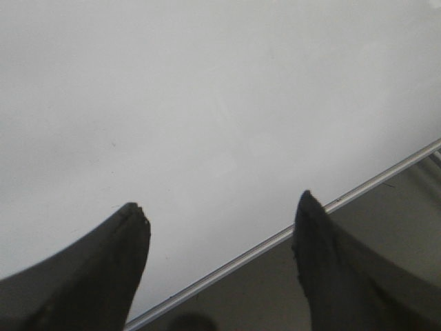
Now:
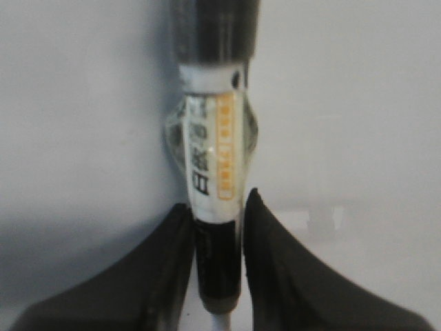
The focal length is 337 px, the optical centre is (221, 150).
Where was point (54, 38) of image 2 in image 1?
[2, 85]
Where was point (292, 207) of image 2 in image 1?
[128, 116]
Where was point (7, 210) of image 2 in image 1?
[12, 158]
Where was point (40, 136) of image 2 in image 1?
[12, 123]
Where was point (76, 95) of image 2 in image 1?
[18, 102]
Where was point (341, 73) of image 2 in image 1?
[114, 57]
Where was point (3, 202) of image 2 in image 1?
[9, 155]
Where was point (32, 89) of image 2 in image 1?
[2, 106]
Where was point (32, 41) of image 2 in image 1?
out of view
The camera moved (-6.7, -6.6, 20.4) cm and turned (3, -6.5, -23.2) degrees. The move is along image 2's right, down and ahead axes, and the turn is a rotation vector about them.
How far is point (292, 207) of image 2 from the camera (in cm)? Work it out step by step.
In image 1: (128, 116)
Lens distortion: small
Corrected for the turn = (128, 116) rotated by (-3, 6.5, 23.2) degrees = (184, 108)
Disparity in x = 184 - 292 = -108 px
Pixels from centre = 184 - 221 = -37 px
Depth = (focal length × move right - pixels from centre × move ahead) / disparity = (337 × (-6.7) - (-37) × 20.4) / (-108) = (-2257.9 - (-754.8)) / (-108) = -1503.1 / (-108) = 13.9 cm
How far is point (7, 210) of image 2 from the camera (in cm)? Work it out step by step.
In image 1: (12, 158)
Lens distortion: small
Corrected for the turn = (12, 158) rotated by (-3, 6.5, 23.2) degrees = (71, 104)
Disparity in y = 104 - 210 = -106 px
Pixels from centre = 104 - 150 = -46 px
Depth = (focal length × move down - pixels from centre × move ahead) / disparity = (337 × (-6.6) - (-46) × 20.4) / (-106) = (-2224.2 - (-938.4)) / (-106) = -1285.8 / (-106) = 12.1 cm
